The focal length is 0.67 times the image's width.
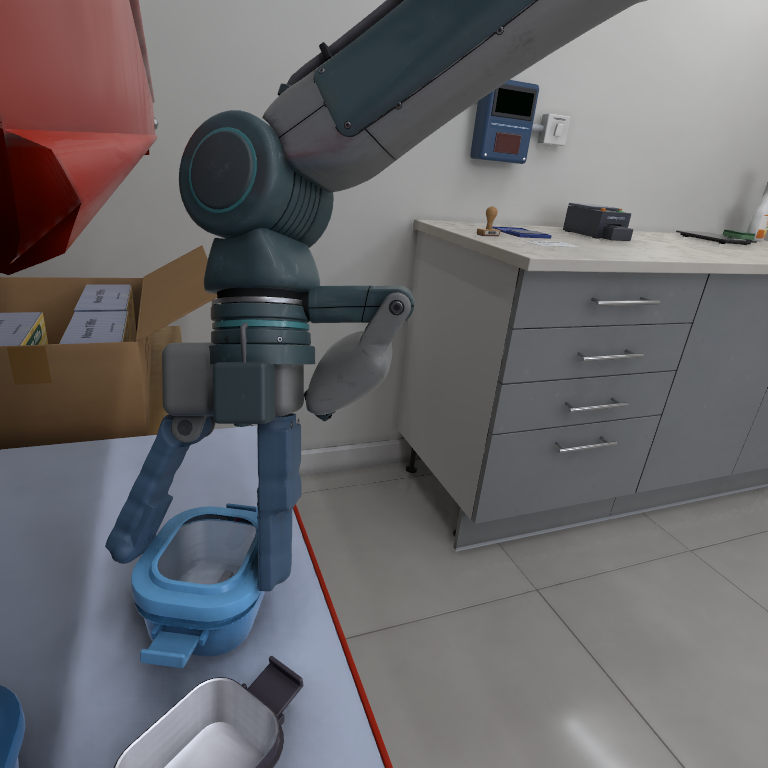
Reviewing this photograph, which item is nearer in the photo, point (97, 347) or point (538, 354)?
point (97, 347)

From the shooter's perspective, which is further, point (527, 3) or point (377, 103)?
point (377, 103)

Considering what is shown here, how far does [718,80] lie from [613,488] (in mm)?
1499

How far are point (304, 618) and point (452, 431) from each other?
3.942 ft

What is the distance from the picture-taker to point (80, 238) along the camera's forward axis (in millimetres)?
1352

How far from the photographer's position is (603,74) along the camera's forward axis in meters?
1.693

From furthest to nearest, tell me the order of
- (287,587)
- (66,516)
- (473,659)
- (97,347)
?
(473,659) > (97,347) > (66,516) > (287,587)

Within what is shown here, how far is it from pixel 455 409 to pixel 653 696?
0.827 metres

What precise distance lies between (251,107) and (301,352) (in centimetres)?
129.5

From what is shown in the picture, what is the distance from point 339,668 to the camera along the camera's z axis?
0.346 meters

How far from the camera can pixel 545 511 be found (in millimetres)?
1664

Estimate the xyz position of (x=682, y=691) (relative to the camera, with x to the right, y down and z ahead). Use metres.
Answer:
(0.693, 0.714, 1.215)

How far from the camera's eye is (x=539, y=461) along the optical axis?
146.4 centimetres

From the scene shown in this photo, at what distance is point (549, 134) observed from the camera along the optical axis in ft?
5.472

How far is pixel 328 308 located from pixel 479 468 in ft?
3.824

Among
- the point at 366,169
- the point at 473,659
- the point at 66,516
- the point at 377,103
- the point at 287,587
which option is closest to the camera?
the point at 377,103

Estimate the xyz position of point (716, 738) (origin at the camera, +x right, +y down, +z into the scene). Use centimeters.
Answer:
(71.0, 75.7, 111.9)

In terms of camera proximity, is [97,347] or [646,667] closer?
[97,347]

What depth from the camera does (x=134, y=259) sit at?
4.648 feet

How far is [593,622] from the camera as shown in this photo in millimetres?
1380

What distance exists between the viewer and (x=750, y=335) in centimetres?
157.7

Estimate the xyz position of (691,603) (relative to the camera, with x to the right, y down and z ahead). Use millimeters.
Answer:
(866, 618, 1475)

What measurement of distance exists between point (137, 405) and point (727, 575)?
1719 millimetres
